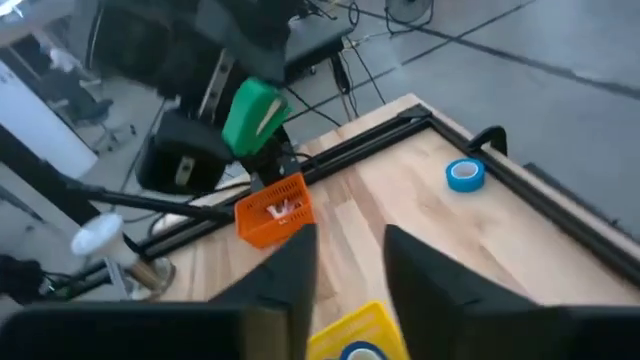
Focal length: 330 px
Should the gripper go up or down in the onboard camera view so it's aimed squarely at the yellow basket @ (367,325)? down
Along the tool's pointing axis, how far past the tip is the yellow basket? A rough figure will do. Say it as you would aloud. nine inches
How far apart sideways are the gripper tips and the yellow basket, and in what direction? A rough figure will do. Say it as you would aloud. right two inches
